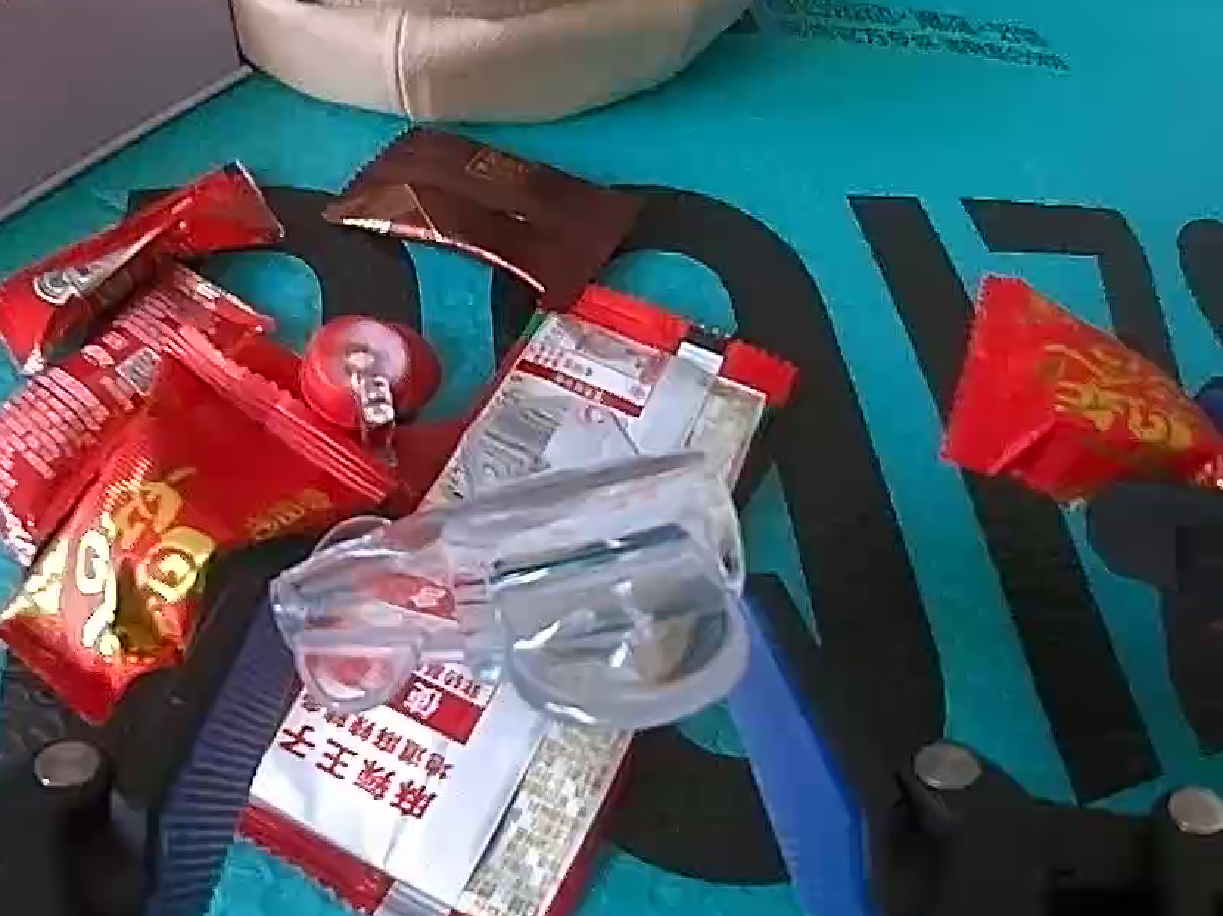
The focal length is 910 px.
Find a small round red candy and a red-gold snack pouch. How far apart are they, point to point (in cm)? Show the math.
Small round red candy: at (372, 376), depth: about 16.0 cm
Red-gold snack pouch: at (173, 530), depth: about 12.9 cm
Difference across the image: about 3.5 cm
Depth difference = 16.0 - 12.9 = 3.1 cm
Total distance = sqrt(difference across the image^2 + depth difference^2) = sqrt(3.5^2 + 3.1^2) = 4.7 cm
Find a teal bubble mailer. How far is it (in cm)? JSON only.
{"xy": [1057, 133], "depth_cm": 28.0}
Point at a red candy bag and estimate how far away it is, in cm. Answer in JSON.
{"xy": [1071, 398], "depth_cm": 13.4}
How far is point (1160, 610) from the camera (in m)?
0.16
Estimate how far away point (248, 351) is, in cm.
18.1
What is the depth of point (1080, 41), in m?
0.34
